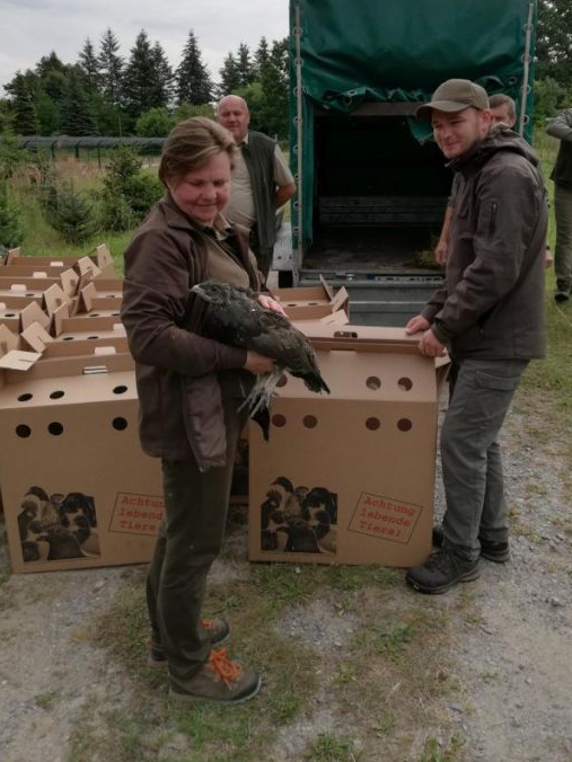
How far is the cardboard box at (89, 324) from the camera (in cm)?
335.2
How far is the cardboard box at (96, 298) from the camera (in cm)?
372.5
